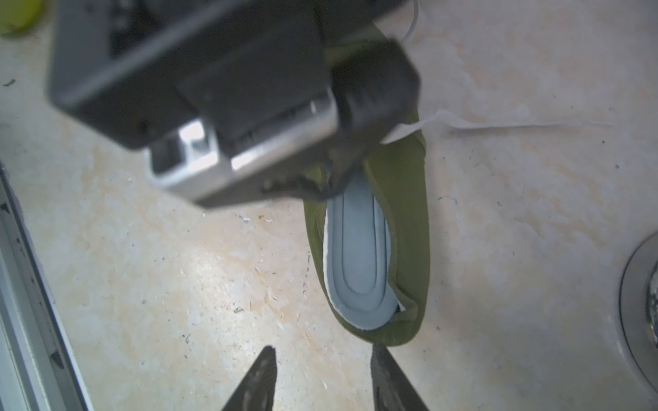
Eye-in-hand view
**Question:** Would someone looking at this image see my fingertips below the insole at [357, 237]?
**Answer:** Yes

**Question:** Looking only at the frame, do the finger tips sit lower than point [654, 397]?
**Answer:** No

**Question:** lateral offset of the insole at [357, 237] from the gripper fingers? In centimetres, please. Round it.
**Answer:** Right 2 cm

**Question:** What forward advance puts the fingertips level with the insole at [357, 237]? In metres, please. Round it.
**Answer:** 0.08 m

